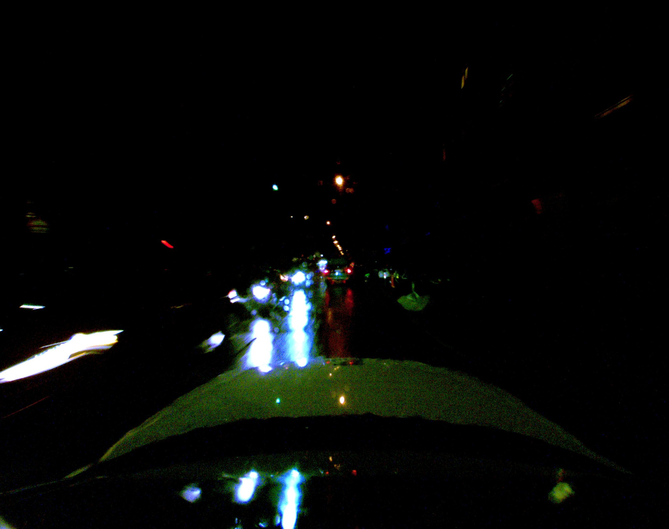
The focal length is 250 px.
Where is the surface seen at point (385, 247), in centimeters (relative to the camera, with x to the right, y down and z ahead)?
(899, -297, 4820)

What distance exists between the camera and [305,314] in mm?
7034

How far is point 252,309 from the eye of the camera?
24.7 ft

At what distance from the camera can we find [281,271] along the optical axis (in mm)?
9251

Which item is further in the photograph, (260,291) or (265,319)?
(260,291)

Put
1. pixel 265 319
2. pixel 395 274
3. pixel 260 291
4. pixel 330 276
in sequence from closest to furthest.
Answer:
pixel 265 319 < pixel 260 291 < pixel 395 274 < pixel 330 276

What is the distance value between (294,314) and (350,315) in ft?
5.08

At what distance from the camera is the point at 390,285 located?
42.9 ft

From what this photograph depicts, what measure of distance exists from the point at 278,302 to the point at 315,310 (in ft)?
6.25

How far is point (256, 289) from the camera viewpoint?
7.71m

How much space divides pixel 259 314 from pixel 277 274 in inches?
87.3

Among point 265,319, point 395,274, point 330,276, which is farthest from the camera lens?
point 330,276

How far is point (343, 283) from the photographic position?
1664 centimetres

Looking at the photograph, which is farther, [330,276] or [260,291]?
[330,276]

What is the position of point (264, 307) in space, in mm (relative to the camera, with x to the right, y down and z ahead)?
(-2331, 1365, 7847)

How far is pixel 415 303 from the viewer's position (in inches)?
312

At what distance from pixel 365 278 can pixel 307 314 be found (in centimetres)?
1000

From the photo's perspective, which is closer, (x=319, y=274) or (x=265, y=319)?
(x=265, y=319)

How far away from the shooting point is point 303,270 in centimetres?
1463

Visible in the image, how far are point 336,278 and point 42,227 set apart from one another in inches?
666

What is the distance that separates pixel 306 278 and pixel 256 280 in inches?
293

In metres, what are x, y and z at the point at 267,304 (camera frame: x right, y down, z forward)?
(-2.35, 1.35, 8.20)

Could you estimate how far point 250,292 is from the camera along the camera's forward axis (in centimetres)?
763
